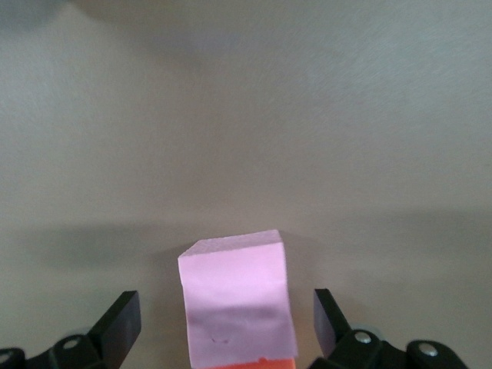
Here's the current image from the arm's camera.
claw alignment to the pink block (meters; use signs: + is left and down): -0.003, -0.009
